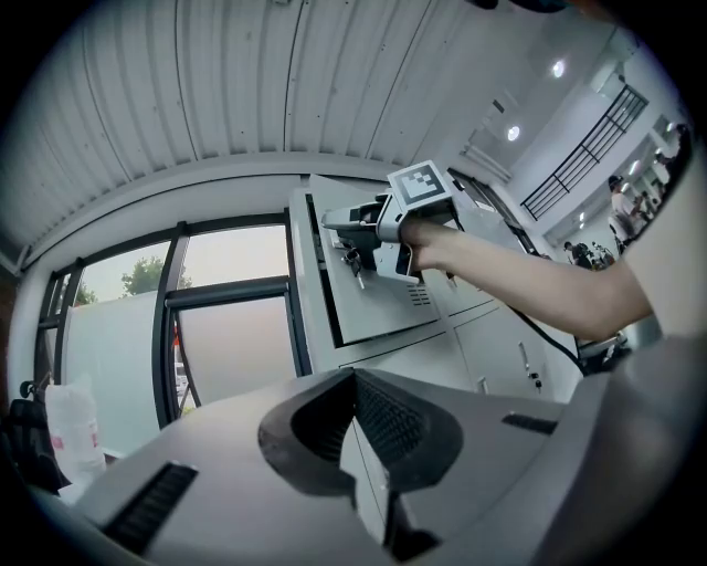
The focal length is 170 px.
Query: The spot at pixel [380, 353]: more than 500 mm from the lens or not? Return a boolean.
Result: False
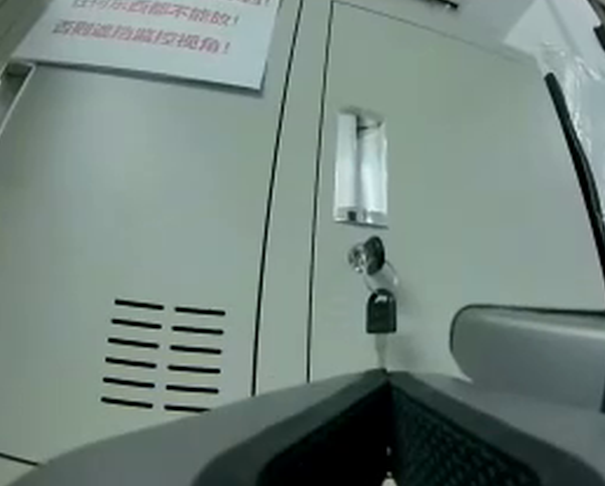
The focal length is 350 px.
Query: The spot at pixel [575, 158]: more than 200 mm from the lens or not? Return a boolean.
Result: True
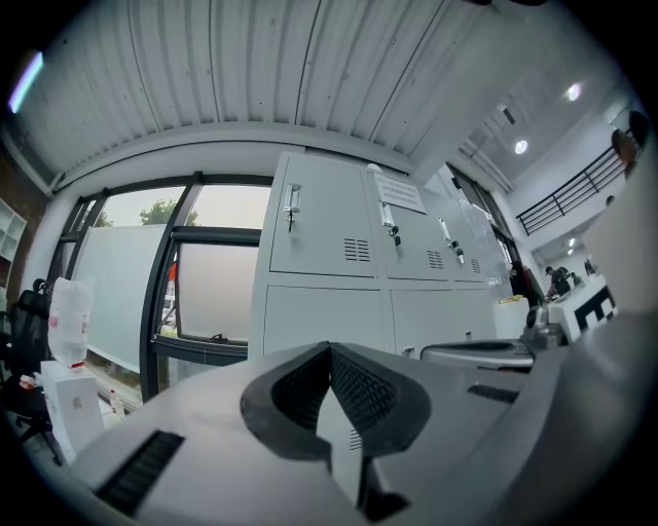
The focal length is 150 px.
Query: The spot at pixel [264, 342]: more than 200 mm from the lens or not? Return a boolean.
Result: True
